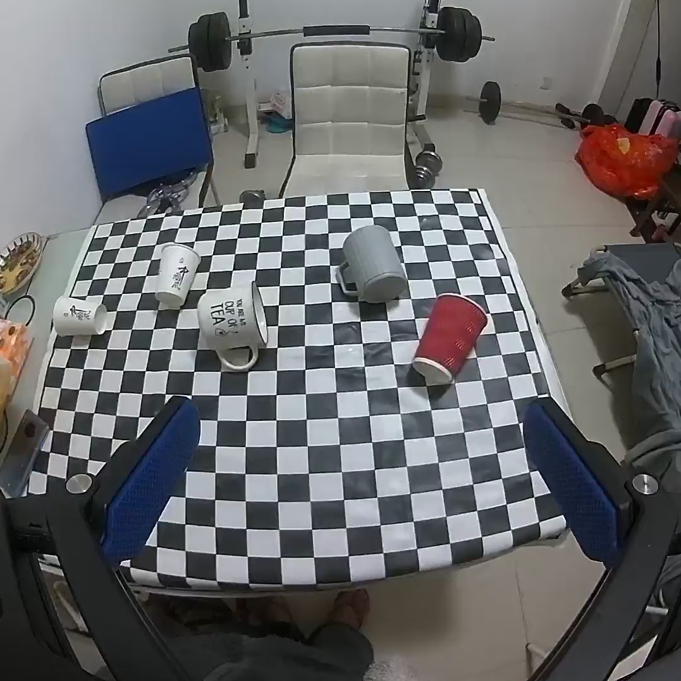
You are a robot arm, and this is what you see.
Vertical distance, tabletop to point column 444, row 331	0.066 m
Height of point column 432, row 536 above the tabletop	0.000 m
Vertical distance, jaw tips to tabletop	0.414 m
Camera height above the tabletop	0.540 m
